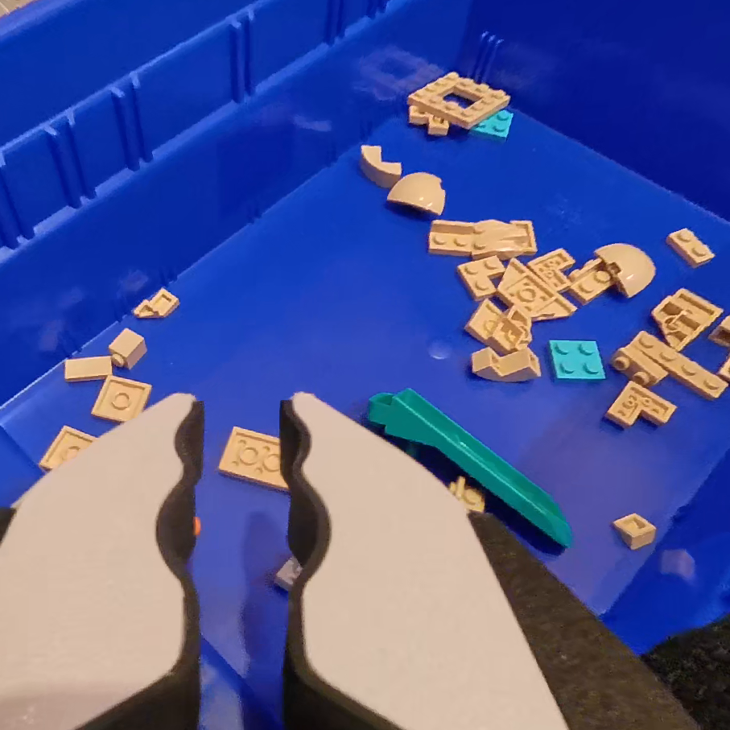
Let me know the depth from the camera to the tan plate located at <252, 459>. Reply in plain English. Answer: The tan plate located at <252, 459> has a depth from the camera of 8.0 inches.
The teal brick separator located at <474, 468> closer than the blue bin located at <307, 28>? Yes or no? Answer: Yes.
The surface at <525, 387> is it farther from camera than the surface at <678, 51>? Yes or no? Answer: No.
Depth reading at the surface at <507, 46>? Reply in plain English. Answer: The camera is separated from the surface at <507, 46> by 12.5 inches.
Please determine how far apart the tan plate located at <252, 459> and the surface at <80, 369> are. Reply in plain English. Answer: A string stretched from the tan plate located at <252, 459> to the surface at <80, 369> would measure 2.7 inches.
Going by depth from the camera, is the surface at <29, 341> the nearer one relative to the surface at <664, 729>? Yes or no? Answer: No.
